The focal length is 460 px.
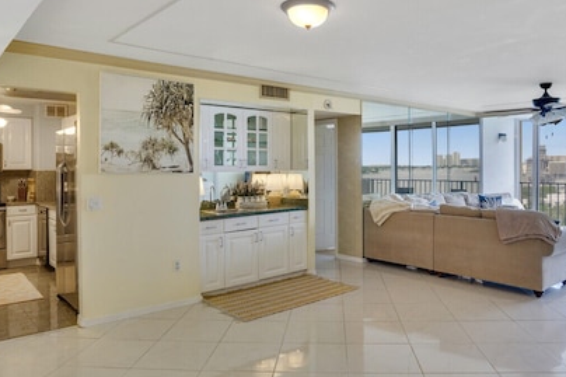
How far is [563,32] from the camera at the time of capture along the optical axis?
3263mm

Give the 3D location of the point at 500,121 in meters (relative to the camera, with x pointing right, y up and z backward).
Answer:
(4.10, 1.27, -8.22)

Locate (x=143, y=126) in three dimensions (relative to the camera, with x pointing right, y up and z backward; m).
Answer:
(-1.27, 0.58, -4.29)

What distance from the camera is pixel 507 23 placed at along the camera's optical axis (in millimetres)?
3063

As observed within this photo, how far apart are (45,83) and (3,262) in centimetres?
363

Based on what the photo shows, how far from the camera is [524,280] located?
467 centimetres

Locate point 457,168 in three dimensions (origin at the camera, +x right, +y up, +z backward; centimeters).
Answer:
(311, 35, -788)

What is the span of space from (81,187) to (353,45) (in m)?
2.60

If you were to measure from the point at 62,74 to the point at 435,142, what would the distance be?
219 inches

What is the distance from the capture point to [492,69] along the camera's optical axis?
4612mm

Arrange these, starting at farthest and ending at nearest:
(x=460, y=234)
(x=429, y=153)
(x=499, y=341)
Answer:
(x=429, y=153)
(x=460, y=234)
(x=499, y=341)

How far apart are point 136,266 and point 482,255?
3648 millimetres

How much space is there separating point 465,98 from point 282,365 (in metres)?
5.19

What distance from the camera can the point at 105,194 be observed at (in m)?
4.13

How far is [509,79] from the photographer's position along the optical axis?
16.9 ft

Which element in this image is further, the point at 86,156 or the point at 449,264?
the point at 449,264

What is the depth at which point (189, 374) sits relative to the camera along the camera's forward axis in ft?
10.4

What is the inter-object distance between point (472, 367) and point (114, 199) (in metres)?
3.20

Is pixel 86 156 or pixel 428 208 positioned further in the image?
pixel 428 208

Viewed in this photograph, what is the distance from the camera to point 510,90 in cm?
593

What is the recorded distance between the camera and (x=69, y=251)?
4590 mm

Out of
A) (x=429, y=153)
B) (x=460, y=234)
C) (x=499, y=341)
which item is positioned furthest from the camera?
(x=429, y=153)

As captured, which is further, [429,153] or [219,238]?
[429,153]
